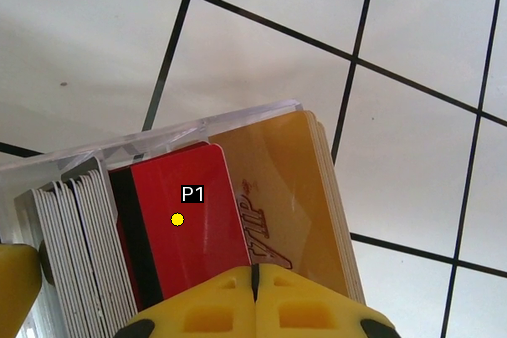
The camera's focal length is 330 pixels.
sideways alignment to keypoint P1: 2.4 centimetres left
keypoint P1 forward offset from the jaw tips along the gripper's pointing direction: 1.5 centimetres
